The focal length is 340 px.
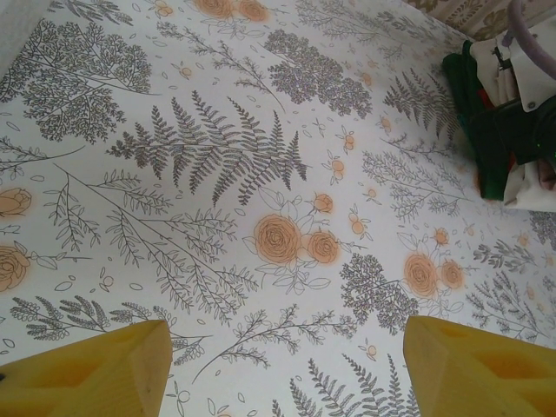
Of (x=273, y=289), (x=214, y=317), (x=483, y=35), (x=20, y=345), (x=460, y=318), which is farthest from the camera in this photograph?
(x=483, y=35)

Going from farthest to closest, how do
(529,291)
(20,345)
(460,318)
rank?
(529,291) → (460,318) → (20,345)

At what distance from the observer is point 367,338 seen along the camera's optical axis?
0.884 feet

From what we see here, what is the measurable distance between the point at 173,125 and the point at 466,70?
38.8 centimetres

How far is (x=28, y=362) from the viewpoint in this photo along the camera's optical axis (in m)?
0.07

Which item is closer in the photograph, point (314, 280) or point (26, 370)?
point (26, 370)

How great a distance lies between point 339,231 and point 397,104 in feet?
0.62

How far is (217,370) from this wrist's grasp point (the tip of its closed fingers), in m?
0.15

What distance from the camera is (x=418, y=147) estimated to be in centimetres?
37.8

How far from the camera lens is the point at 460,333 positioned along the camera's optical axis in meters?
0.08

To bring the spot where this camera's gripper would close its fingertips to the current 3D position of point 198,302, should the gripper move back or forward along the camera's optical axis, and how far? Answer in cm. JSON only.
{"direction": "forward", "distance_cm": 13.2}

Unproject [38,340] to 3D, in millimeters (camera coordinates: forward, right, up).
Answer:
(185, -134, -73)

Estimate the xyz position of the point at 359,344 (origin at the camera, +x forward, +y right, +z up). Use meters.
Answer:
(0.264, 0.061, -0.106)

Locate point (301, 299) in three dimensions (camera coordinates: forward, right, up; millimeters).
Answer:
(257, 16, -69)

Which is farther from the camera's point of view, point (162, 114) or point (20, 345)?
point (162, 114)

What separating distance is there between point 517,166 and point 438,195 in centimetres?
8.9

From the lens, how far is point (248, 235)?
25.7cm

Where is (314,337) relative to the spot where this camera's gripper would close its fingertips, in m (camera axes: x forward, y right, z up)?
(0.158, 0.023, -0.061)

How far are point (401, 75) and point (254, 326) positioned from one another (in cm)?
34.5

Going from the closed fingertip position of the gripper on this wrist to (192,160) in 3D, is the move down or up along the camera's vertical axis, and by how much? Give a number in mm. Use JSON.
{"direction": "up", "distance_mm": 72}

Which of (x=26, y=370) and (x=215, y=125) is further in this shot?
(x=215, y=125)

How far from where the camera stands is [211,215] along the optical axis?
25.1 centimetres

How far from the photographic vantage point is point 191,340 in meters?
0.22

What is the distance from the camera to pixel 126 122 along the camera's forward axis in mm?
247

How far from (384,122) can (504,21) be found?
1.141 ft

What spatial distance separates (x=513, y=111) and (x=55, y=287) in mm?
401

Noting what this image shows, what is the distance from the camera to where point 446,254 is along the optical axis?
1.111 ft
